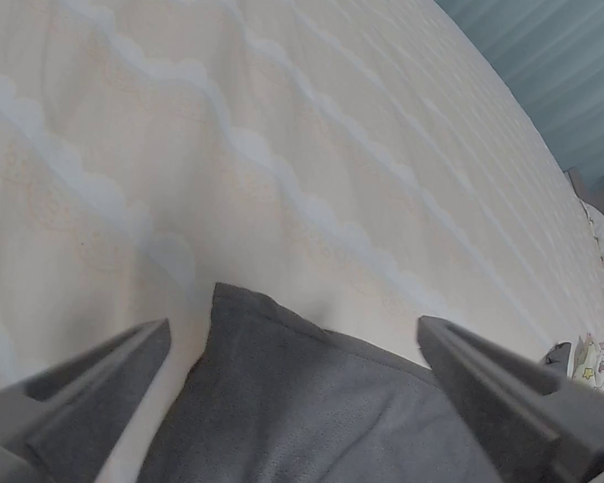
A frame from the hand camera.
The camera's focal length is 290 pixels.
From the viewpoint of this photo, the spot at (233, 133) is 15.6 cm away.
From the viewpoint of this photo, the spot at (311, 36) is 23.1 cm away.
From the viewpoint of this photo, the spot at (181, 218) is 12.7 cm away.
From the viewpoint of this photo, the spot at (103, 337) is 9.9 cm away.
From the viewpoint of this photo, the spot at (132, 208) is 11.5 cm away.
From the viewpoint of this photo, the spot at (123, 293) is 10.6 cm away.
